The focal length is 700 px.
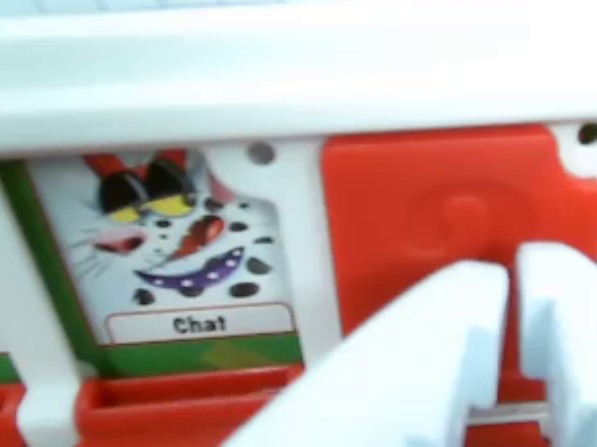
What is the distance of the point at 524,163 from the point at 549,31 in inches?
0.49

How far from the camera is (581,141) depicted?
2.54 inches

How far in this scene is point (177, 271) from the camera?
0.08m

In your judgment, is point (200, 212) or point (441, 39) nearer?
point (441, 39)

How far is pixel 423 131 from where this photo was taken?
0.207 ft

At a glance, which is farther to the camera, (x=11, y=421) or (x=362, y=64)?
(x=11, y=421)

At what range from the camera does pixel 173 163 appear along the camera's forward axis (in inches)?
3.00

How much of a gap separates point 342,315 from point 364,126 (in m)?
0.02

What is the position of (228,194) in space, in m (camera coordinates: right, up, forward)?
(-0.007, 0.003, 0.078)

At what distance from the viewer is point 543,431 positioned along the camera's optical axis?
84 mm

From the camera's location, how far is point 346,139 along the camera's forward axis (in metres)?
0.07

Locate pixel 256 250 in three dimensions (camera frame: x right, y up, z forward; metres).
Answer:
(-0.005, -0.003, 0.081)

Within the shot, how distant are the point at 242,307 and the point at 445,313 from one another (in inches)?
1.31

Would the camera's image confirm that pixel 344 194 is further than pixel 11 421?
No

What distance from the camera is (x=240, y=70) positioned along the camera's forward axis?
6.1 centimetres

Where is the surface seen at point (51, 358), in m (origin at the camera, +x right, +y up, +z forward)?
(-0.027, -0.015, 0.087)

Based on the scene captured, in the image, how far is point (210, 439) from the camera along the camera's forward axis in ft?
0.28

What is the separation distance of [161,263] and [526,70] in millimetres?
47

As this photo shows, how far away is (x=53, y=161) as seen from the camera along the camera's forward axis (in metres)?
0.08
